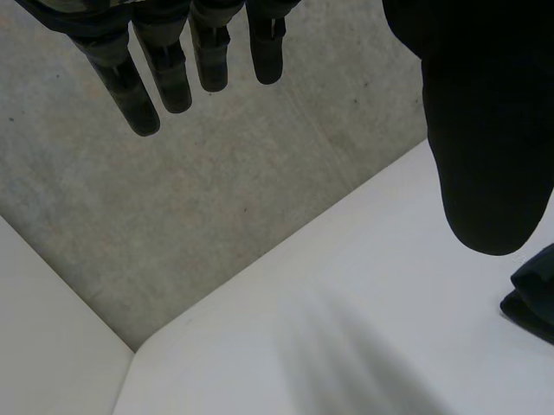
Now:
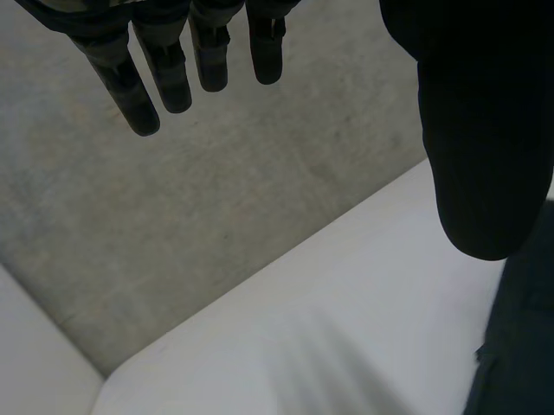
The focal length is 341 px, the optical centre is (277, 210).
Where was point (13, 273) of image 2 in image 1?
[40, 252]
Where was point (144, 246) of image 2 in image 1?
[164, 222]
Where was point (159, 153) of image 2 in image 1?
[175, 127]
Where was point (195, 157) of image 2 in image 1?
[211, 130]
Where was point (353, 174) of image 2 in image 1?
[373, 141]
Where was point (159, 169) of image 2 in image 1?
[176, 143]
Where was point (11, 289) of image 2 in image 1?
[40, 266]
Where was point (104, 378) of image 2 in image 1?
[133, 351]
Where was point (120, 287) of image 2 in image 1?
[144, 263]
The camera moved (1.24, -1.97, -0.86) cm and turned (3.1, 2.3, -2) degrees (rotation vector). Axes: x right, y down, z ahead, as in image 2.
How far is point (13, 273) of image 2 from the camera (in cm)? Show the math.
Match in image 1: (40, 252)
Lens distortion: small
Without the rotation = (40, 252) rotated by (-3.1, -2.3, 2) degrees = (15, 264)
Parallax in y = 264 - 273 = -9 px, too small to triangulate
Depth: about 61.4 cm
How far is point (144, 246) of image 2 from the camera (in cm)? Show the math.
Match in image 1: (164, 222)
Lens distortion: small
Without the rotation = (164, 222) rotated by (-3.1, -2.3, 2) degrees = (148, 237)
Parallax in y = 237 - 246 = -9 px, too small to triangulate
Depth: about 65.7 cm
